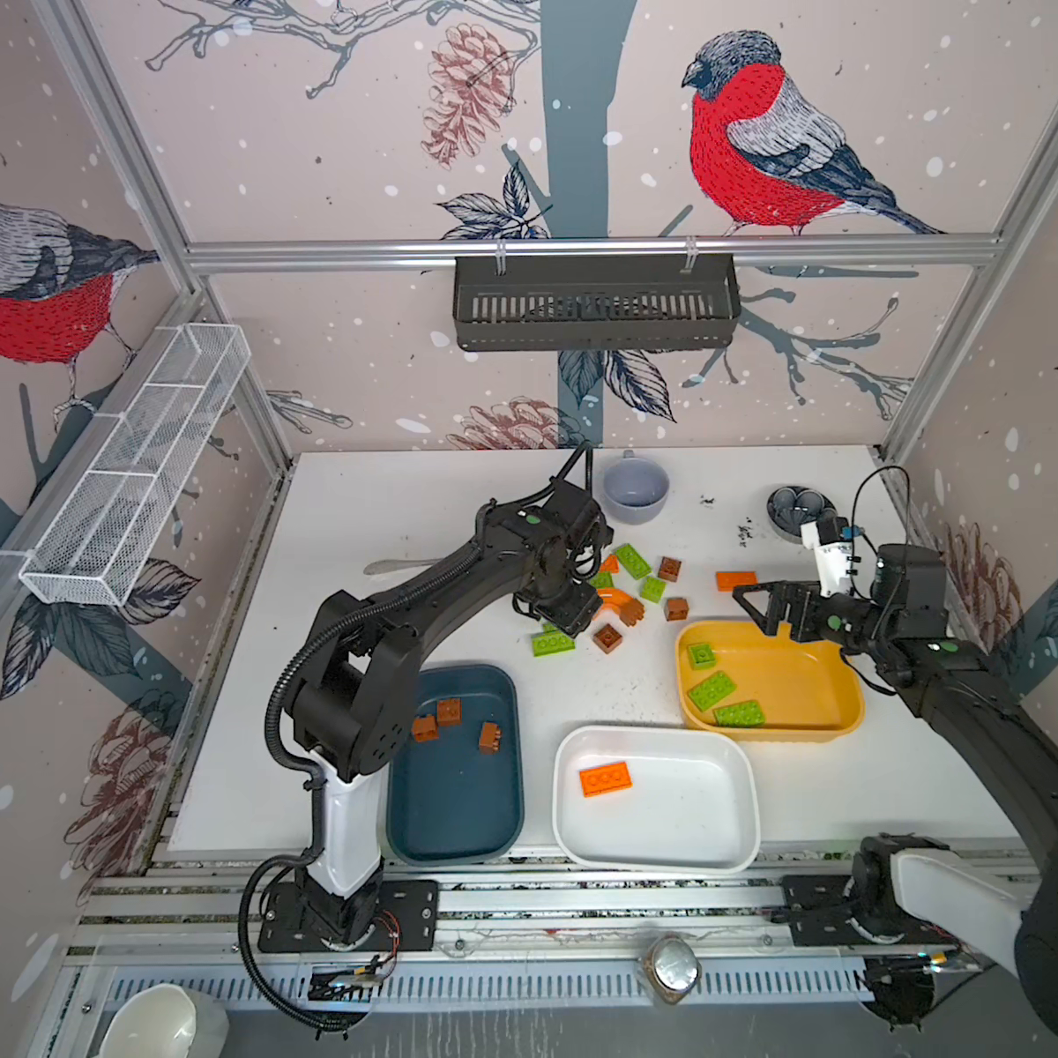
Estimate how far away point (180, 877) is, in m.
0.80
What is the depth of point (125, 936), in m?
0.74
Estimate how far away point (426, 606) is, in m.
0.55
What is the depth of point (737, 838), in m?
0.80
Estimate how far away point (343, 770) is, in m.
0.52
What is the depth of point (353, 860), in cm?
61.9
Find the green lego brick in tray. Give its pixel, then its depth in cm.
(720, 685), 92.6 cm
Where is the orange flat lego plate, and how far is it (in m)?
(598, 779), 0.839 m
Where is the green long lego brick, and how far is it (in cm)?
(748, 713), 89.7 cm
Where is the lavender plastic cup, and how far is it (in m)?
(636, 488), 1.135 m
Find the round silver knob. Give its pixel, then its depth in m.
(670, 958), 0.624 m
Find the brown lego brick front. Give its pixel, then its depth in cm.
(607, 637), 96.8 cm
